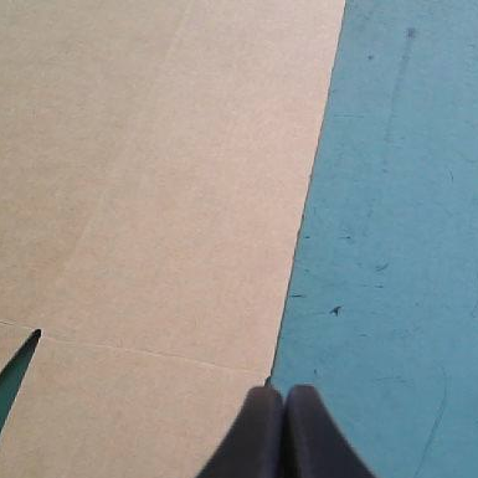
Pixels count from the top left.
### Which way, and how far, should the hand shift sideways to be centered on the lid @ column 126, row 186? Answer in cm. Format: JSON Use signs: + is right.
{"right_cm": -8}

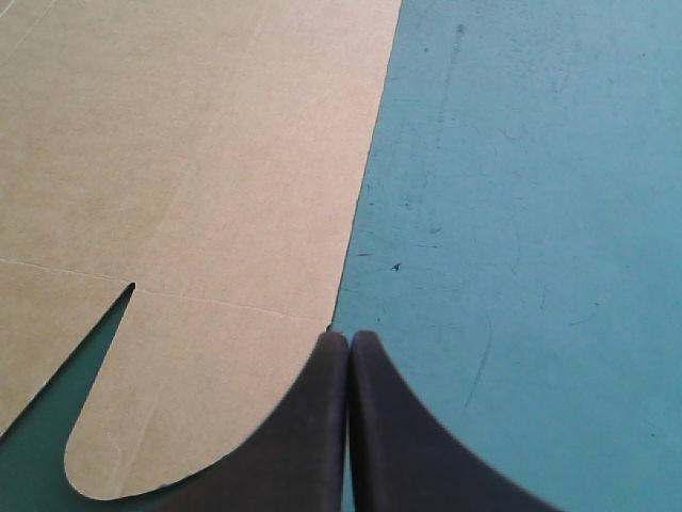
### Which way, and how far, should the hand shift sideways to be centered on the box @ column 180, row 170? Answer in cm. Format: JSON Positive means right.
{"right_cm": -9}

